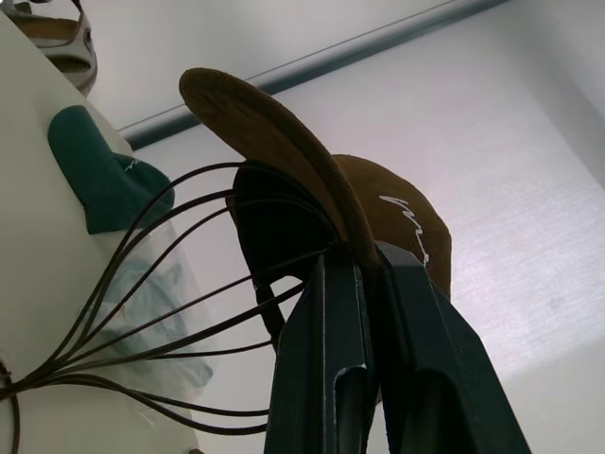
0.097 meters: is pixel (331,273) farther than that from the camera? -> no
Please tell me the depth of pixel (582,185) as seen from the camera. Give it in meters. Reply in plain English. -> The range from the camera to pixel (582,185) is 0.696 meters.
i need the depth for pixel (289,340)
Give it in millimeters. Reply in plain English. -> From the viewpoint of this photo, pixel (289,340) is 66 millimeters away.
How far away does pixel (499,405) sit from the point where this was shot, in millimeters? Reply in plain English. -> In this image, the depth of pixel (499,405) is roughly 57 millimeters.
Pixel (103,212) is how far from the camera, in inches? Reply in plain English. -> Relative to the camera, pixel (103,212) sits at a depth of 17.0 inches.
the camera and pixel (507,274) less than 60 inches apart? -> yes
